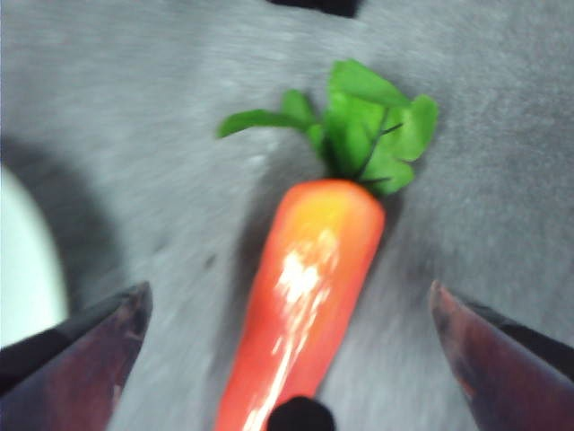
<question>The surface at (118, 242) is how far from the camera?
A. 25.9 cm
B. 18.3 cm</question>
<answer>B</answer>
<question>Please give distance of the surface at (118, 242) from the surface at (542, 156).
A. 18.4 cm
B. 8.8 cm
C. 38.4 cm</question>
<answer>A</answer>
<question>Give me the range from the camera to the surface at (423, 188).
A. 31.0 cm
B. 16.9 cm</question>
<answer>B</answer>
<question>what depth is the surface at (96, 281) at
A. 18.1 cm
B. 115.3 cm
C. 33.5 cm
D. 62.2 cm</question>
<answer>A</answer>
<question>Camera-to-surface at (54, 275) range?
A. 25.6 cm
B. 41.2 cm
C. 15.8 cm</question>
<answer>C</answer>
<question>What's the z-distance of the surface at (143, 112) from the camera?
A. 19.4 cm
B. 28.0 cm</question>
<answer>A</answer>
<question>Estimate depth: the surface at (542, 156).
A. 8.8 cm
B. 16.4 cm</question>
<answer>B</answer>
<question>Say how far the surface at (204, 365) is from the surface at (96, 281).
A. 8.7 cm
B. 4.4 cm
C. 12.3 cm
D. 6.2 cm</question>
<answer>D</answer>
